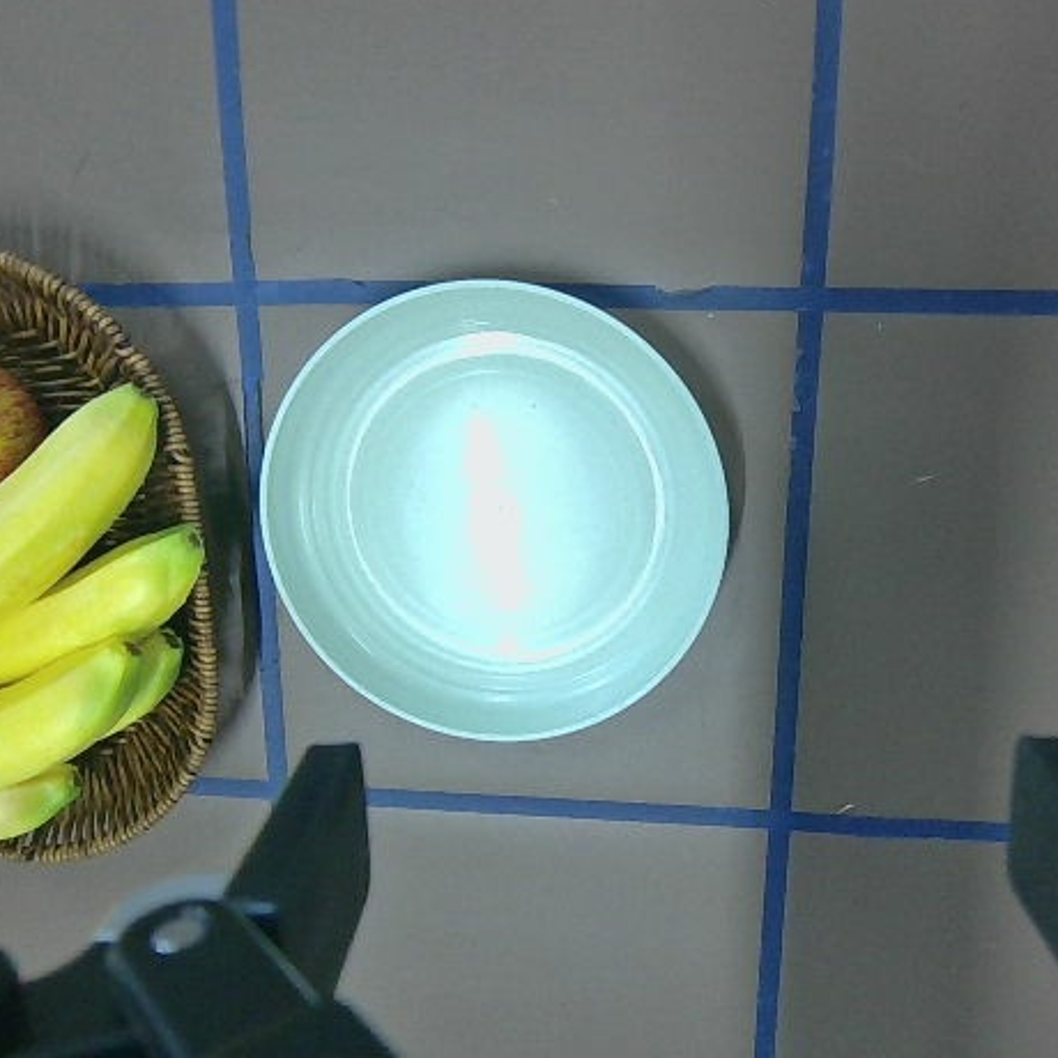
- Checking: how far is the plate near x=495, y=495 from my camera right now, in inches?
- 18.3in.
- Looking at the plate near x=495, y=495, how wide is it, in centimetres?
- 19.7cm.
